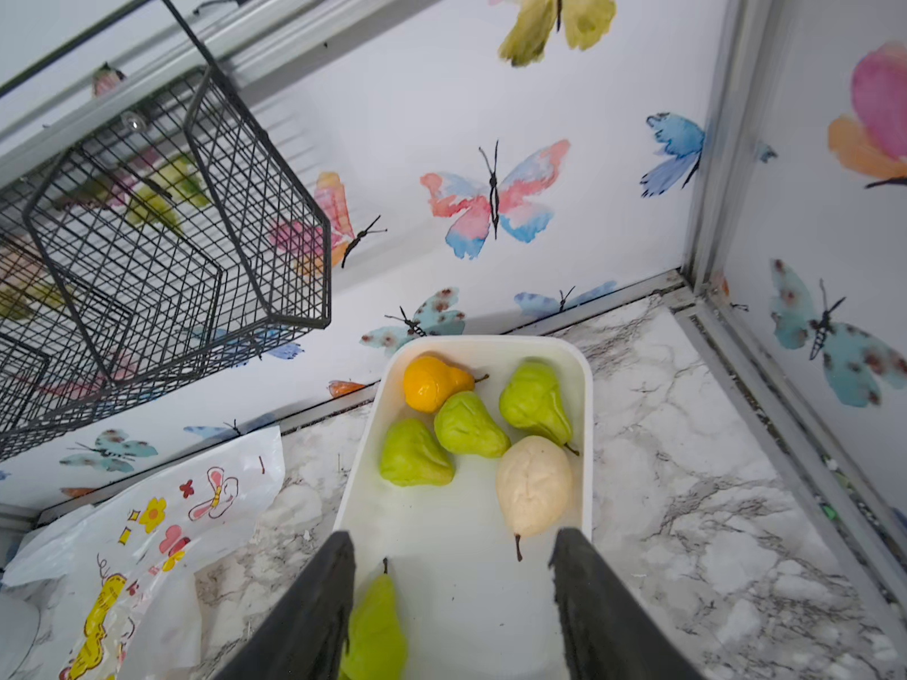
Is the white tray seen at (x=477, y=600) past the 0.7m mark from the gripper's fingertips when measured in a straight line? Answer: No.
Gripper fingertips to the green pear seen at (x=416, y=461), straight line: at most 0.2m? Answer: No.
